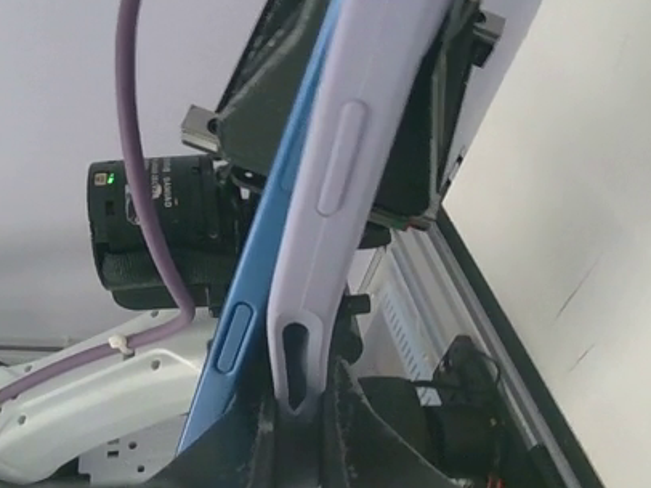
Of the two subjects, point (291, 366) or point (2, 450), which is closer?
point (291, 366)

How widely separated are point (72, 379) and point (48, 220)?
1.217ft

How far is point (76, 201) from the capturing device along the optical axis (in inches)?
25.30

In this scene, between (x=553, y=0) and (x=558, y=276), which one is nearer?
(x=558, y=276)

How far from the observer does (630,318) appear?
1.361ft

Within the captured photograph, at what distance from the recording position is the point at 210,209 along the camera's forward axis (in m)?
0.240

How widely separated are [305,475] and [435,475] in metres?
0.042

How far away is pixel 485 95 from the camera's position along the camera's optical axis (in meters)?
0.605

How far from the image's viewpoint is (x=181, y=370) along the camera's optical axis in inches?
12.30

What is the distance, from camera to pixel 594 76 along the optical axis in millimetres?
471

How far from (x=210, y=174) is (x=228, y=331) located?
130 mm

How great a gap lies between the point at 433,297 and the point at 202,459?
1.910 ft

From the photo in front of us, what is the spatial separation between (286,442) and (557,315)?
0.413m

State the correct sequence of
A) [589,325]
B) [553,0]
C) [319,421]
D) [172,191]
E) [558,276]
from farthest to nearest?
[553,0], [558,276], [589,325], [172,191], [319,421]

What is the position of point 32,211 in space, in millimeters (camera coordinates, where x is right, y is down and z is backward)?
(-301, -34, -634)

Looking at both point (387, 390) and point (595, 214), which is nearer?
point (595, 214)

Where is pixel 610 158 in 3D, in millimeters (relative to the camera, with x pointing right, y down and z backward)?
(199, -60, -447)

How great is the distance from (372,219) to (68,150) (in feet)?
1.668

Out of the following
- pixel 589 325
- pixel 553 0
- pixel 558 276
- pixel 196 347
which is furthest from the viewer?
pixel 553 0

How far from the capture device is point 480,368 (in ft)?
1.800

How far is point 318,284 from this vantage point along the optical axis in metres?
0.104

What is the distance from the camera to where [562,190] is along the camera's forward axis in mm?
491

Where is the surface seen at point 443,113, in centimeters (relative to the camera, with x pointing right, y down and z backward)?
(2.6, -2.9, -14.0)
